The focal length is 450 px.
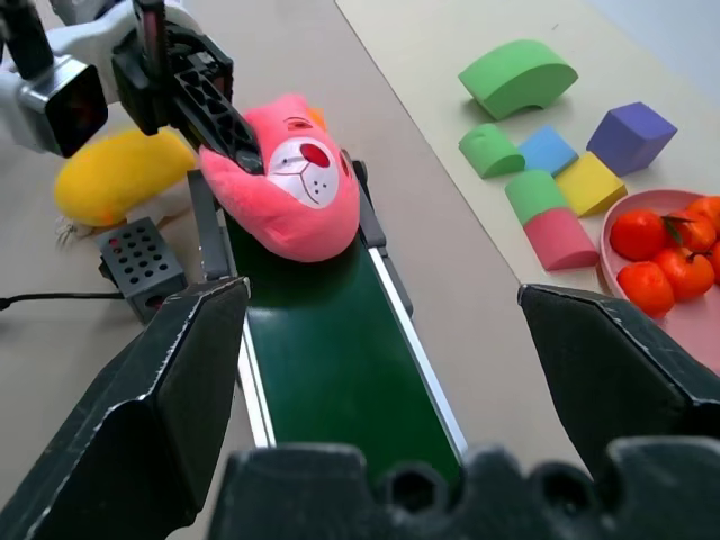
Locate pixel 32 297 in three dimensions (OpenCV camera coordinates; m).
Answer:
(-0.211, 0.019, 0.290)

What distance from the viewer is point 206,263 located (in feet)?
0.88

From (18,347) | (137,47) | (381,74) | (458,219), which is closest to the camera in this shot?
(137,47)

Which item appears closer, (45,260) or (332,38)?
(45,260)

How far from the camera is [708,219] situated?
1.164 ft

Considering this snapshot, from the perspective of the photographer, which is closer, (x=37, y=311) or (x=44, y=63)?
(x=44, y=63)

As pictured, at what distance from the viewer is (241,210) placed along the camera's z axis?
0.23m

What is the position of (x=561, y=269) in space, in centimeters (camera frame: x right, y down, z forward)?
(17.3, 0.0, 36.4)

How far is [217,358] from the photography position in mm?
79

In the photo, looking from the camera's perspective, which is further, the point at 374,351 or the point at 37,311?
the point at 37,311

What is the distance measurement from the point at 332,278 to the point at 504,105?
1.038ft

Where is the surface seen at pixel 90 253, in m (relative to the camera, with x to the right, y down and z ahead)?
(-0.198, -0.012, 0.333)

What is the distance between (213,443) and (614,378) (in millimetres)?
66

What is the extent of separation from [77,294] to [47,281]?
0.124 feet

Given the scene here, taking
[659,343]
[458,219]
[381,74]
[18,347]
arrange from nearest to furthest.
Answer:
[659,343], [18,347], [458,219], [381,74]

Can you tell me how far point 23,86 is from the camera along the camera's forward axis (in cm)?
19.8

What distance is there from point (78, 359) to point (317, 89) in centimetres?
35.9

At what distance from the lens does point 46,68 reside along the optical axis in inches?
8.00

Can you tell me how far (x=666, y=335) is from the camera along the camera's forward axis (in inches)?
2.64

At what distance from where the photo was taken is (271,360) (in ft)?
0.77

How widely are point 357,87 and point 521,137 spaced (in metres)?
0.19

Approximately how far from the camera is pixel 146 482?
6.0 cm
